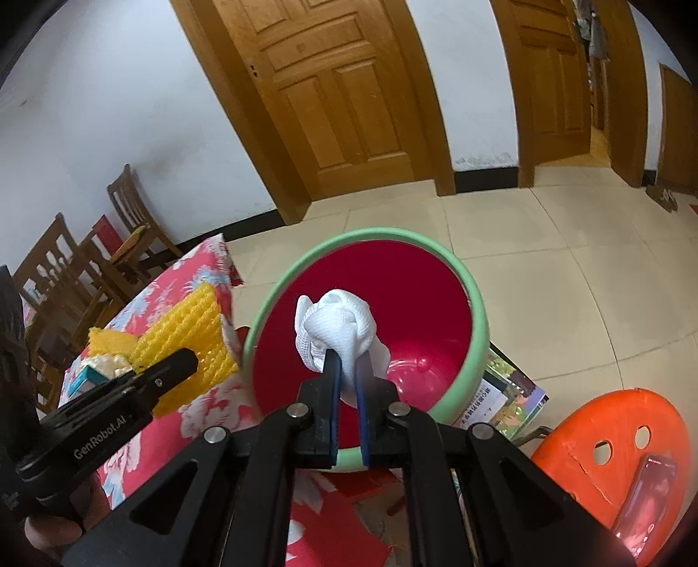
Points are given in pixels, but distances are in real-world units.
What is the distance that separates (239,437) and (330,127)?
1.513 meters

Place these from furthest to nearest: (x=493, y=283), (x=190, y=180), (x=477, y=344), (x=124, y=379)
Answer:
(x=190, y=180) > (x=493, y=283) > (x=477, y=344) > (x=124, y=379)

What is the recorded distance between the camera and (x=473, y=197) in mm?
1161

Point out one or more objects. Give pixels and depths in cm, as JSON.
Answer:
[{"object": "bin", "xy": [476, 323], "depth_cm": 18.3}, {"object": "white rag", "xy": [338, 334], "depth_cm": 11.0}]

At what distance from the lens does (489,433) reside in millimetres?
62

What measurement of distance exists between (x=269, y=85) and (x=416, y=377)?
1.519 m

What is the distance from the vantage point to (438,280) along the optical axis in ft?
0.895

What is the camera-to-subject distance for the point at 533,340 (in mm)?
641

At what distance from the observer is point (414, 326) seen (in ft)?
1.246

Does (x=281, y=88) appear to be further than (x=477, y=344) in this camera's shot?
Yes

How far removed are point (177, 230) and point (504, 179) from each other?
2.170 m

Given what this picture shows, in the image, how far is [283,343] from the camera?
32.2 cm

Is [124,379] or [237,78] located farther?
[237,78]

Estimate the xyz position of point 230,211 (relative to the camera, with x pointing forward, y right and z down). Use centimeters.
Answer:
(155.9, -74.2, -49.6)

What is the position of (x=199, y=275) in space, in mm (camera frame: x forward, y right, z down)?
(365, -224, -21)

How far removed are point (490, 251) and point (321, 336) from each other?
988 millimetres

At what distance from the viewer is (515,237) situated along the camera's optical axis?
910 mm

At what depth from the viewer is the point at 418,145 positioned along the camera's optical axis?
125.7 cm
